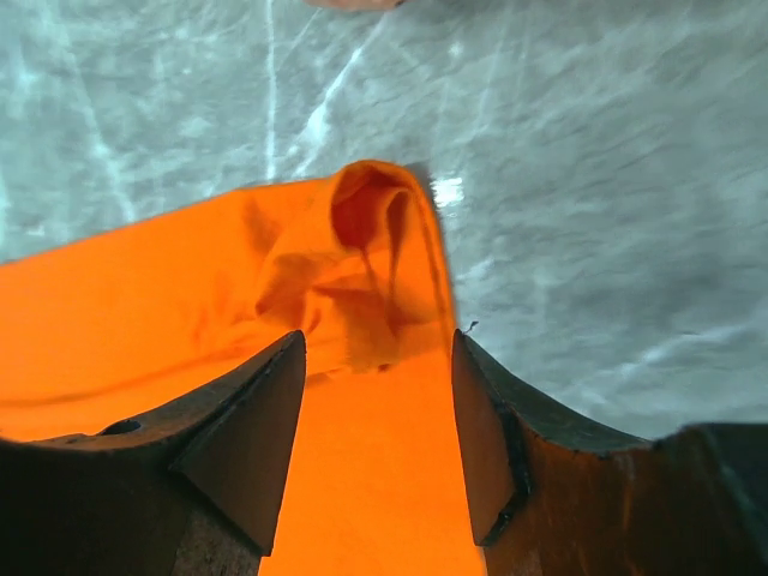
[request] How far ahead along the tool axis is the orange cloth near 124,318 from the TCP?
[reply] approx. 91 millimeters
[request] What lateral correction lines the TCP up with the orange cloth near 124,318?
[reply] left by 166 millimeters
